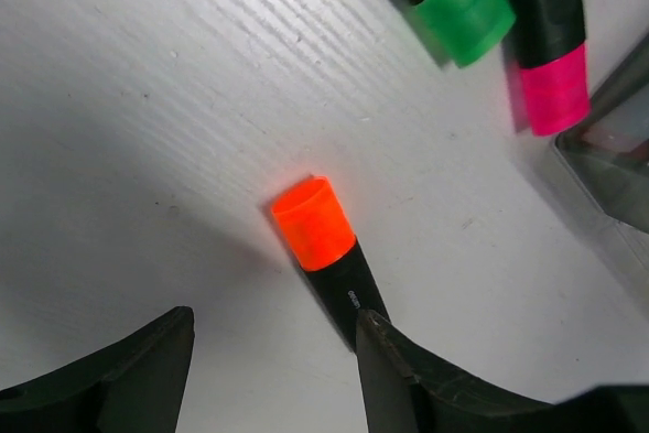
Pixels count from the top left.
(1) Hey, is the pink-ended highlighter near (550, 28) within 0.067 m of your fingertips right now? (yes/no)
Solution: no
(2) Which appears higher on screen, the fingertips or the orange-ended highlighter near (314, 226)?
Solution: the orange-ended highlighter near (314, 226)
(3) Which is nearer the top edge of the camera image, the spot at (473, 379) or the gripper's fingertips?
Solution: the gripper's fingertips
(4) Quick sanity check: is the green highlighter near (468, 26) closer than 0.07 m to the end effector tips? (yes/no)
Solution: no
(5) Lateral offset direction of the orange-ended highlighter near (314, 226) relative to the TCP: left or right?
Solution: right
